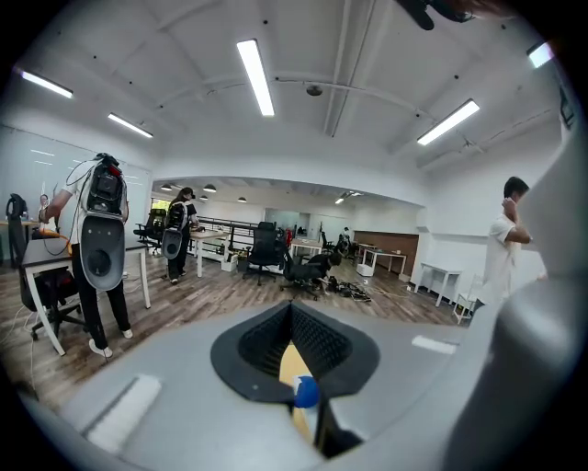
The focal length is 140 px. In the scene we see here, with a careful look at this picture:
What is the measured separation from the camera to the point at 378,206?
207.63 inches

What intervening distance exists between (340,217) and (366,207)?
4.004 feet

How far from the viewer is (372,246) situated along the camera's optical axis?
5.562m

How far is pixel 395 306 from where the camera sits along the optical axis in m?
2.011

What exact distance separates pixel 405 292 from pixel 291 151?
14.296 ft

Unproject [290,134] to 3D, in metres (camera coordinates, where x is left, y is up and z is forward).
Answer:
(-0.014, 2.378, 2.971)

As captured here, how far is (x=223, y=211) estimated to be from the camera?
5.820 meters

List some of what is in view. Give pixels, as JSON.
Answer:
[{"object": "cloth", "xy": [306, 393]}]

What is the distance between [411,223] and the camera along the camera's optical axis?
140.64 inches

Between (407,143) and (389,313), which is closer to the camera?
(389,313)

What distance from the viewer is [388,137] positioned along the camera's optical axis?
2489mm

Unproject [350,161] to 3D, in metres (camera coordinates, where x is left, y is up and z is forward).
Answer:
(-1.425, 1.677, 2.919)

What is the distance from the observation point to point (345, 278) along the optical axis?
11.318ft

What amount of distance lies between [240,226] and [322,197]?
11.367ft

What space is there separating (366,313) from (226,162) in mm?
4340

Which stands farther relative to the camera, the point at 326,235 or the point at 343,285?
the point at 326,235

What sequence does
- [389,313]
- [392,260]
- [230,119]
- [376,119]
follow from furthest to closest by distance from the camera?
[392,260], [230,119], [376,119], [389,313]

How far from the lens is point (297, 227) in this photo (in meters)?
5.533
